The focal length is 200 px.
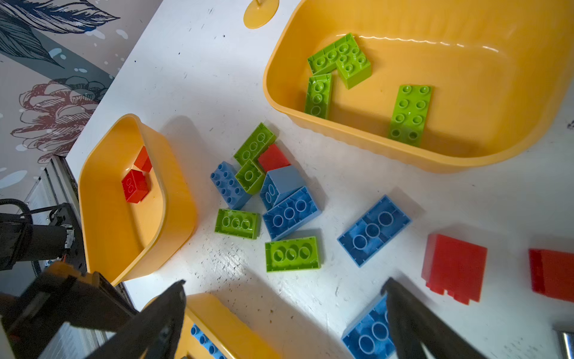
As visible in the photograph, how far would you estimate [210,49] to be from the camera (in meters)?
0.408

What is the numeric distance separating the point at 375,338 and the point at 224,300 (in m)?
0.180

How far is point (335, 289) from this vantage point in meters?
0.214

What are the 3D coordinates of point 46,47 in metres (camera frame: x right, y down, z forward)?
(-0.582, -0.293, 0.490)

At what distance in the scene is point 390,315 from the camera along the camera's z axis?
0.088 metres

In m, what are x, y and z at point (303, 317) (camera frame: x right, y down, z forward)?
(0.019, 0.144, 0.219)

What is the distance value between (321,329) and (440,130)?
229 mm

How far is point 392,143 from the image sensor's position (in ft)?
0.541

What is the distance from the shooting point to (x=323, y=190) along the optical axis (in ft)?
0.806

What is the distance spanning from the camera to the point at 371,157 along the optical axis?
0.765 feet

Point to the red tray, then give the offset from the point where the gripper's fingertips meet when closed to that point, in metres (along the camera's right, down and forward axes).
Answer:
(174, 217), offset (-0.143, 0.000, 0.165)

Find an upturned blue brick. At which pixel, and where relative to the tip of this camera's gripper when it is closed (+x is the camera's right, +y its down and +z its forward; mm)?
(369, 335), offset (74, 79, 81)

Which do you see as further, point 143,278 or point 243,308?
point 143,278

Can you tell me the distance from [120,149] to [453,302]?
527 millimetres

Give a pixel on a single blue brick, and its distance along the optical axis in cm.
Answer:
[374, 229], 19.7 cm

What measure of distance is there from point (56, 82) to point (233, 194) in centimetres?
63.8

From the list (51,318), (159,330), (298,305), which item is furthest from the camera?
(298,305)

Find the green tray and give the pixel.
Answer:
(465, 156)

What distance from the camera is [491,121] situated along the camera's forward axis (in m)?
0.193

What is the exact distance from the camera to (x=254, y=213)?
0.853 feet

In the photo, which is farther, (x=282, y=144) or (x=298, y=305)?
(x=282, y=144)
